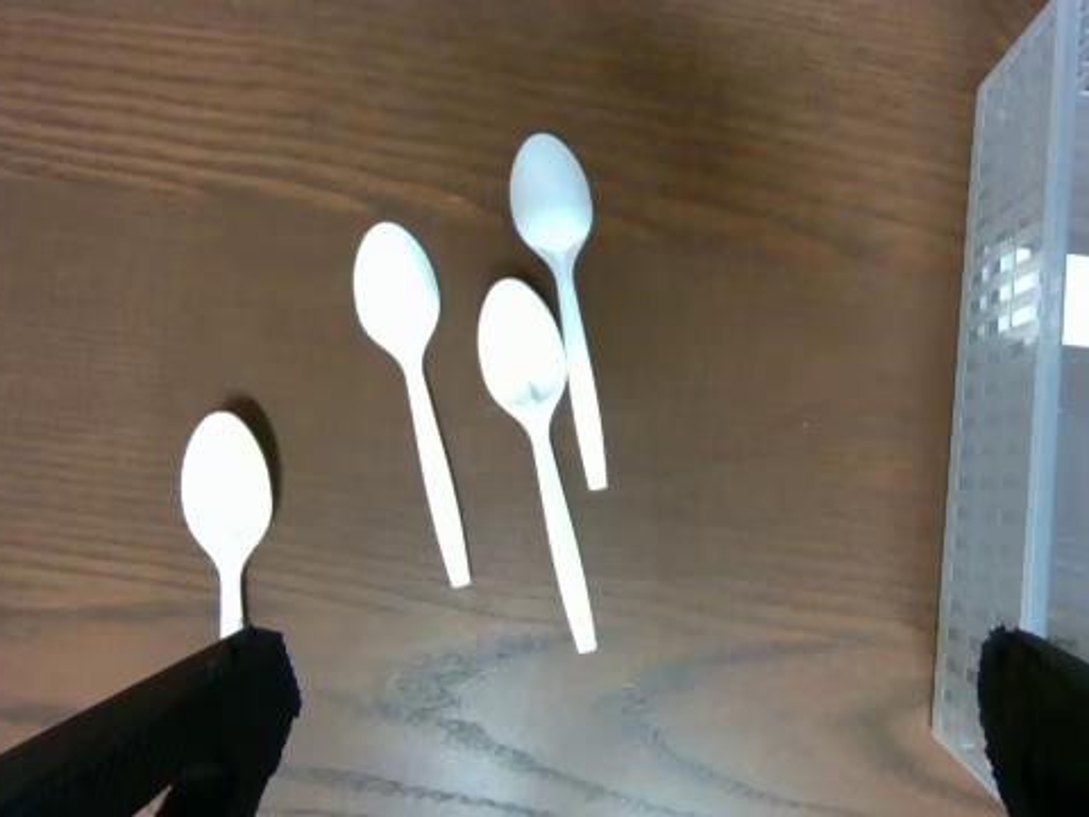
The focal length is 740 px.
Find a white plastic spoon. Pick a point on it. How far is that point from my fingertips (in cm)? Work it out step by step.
Where the fingertips would meet: pixel (620, 671), depth ≈ 9.5 cm
White plastic spoon: pixel (225, 491), depth ≈ 32.2 cm
Forward = object depth - fingertip depth = 32.2 - 9.5 = 22.7 cm
Right of the fingertips ≈ -17.6 cm
Down from the fingertips ≈ 0.2 cm
Total distance = sqrt(forward^2 + right^2 + down^2) = sqrt(22.7^2 + (-17.6)^2 + 0.2^2) = 28.7 cm
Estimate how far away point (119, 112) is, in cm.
33.7
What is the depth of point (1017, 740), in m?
0.09
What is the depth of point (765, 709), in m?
0.33
